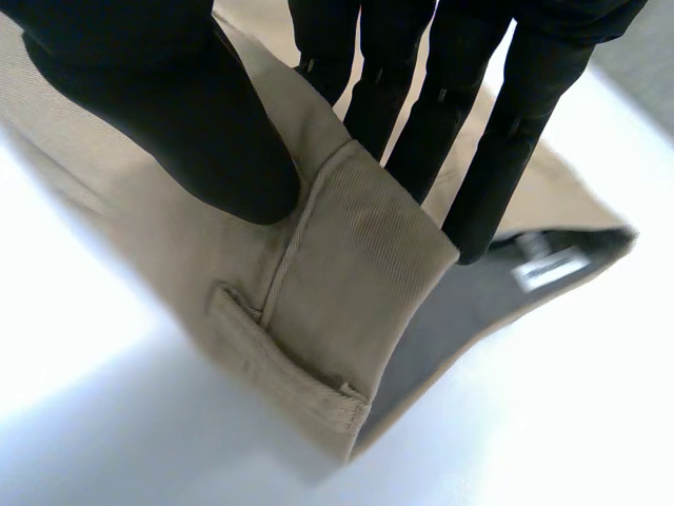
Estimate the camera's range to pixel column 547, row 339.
Around 245 mm
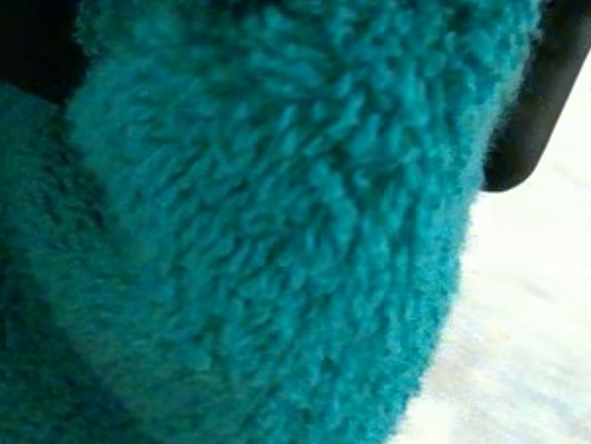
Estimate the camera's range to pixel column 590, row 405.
Around 571 mm
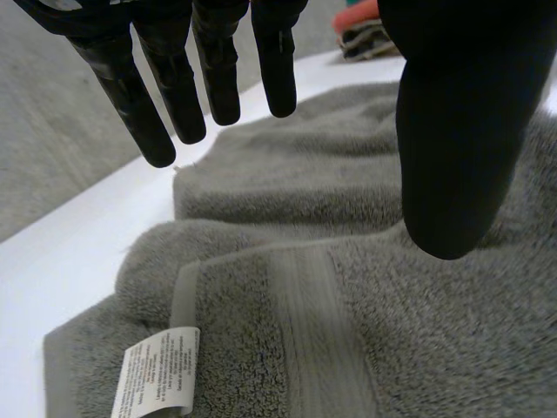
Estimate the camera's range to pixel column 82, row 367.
Around 218 mm
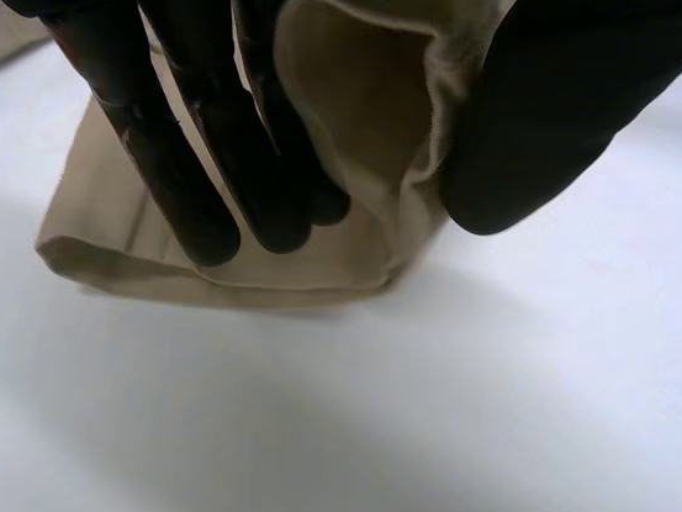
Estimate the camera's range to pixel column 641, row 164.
Around 208 mm
